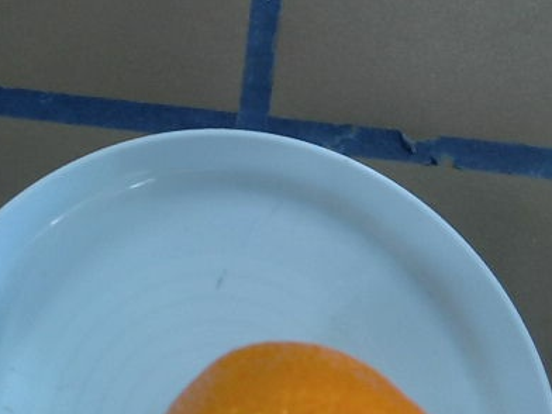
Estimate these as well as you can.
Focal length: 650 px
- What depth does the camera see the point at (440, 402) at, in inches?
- The camera is 7.8 inches from the point at (440, 402).
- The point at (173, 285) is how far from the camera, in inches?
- Depth: 7.8 inches.
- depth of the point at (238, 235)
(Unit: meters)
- It's 0.198 meters away.
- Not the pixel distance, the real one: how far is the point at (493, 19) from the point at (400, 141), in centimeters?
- Approximately 5.0 centimeters.
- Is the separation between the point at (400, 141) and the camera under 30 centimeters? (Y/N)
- Y
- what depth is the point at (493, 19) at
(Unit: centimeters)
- The camera is 20.8 centimeters from the point at (493, 19).
